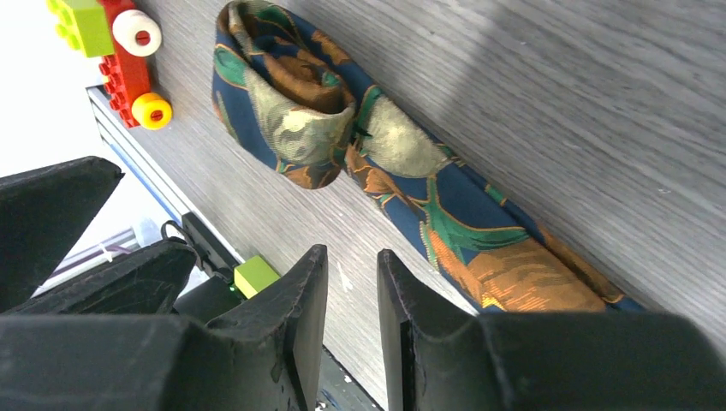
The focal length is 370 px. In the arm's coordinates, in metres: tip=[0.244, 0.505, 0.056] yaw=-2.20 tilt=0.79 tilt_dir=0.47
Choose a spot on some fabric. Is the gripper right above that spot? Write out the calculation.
Fabric: at (306, 111)
Going straight down, the gripper lands at: (398, 222)
Gap right in the image ~ -0.017 m
Gap up in the image ~ 0.056 m
Image right, in the arm's axes = (cos(yaw), sin(yaw)) = (cos(-2.20), sin(-2.20)) = (-0.589, -0.808)
Image up, in the arm's axes = (-sin(yaw), cos(yaw)) = (0.808, -0.589)
Move = gap right * image right + gap up * image up = -0.017 * (-0.589, -0.808) + 0.056 * (0.808, -0.589) = (0.055, -0.019) m
Goal = tip + move = (0.244, 0.505) + (0.055, -0.019) = (0.299, 0.486) m
Length of the move = sqrt(0.055**2 + (-0.019)**2) = 0.058 m
Lined up (within 0.02 m)? 0.058 >= 0.02, so no
